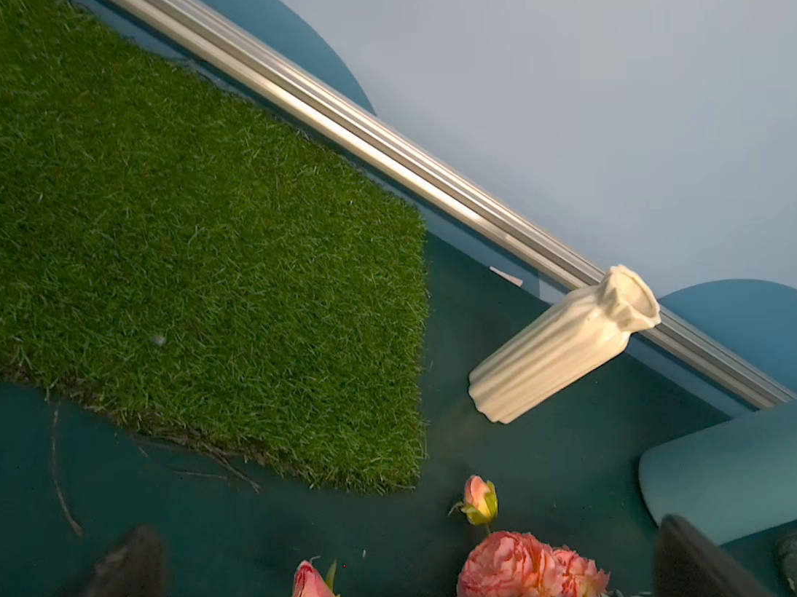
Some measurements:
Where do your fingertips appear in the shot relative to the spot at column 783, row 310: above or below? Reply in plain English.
The fingertips appear below the spot at column 783, row 310 in the shot.
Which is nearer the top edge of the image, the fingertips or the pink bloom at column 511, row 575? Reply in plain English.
The fingertips are nearer the top of the image than the pink bloom at column 511, row 575.
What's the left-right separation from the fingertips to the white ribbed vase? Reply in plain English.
5.0 inches right, approximately.
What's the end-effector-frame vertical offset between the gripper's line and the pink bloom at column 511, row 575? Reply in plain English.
Just 9.1 inches down.
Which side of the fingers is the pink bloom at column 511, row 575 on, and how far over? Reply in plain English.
Looks like 2.7 inches right.
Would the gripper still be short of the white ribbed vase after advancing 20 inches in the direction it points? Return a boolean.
false
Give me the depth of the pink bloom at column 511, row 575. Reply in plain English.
12.4 inches from the camera.
